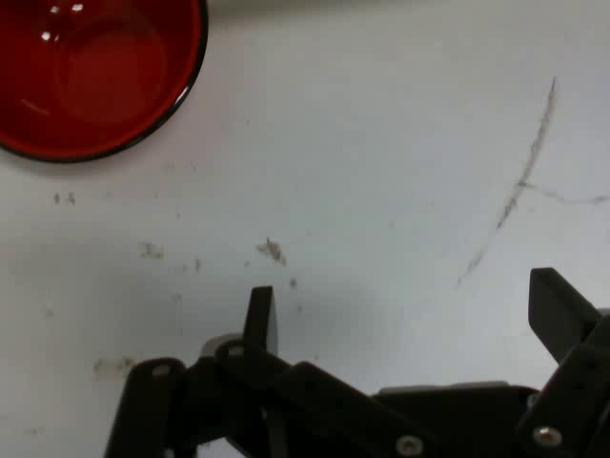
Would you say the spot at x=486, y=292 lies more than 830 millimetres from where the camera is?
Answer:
no
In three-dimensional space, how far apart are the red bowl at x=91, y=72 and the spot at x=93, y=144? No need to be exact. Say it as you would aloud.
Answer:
fifty-three millimetres
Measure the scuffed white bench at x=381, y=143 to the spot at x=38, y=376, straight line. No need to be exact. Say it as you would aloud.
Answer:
two hundred forty-one millimetres
